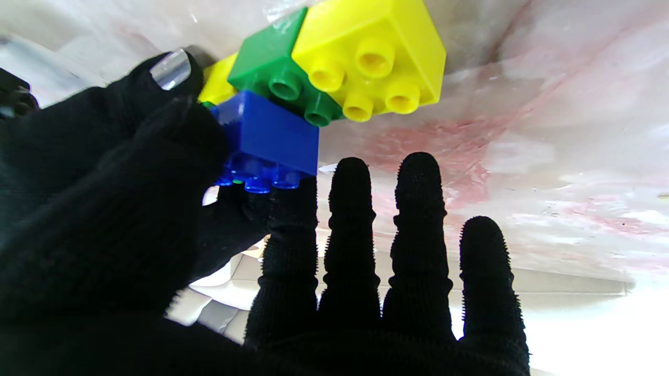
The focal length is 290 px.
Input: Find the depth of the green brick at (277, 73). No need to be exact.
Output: Depth: 9 centimeters.
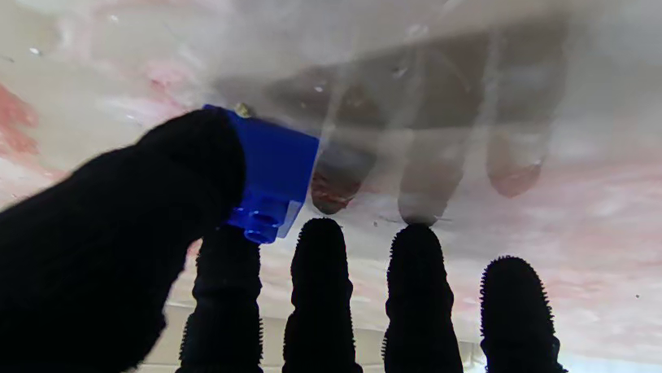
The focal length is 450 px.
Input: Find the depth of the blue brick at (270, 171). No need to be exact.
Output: Depth: 12 centimeters.
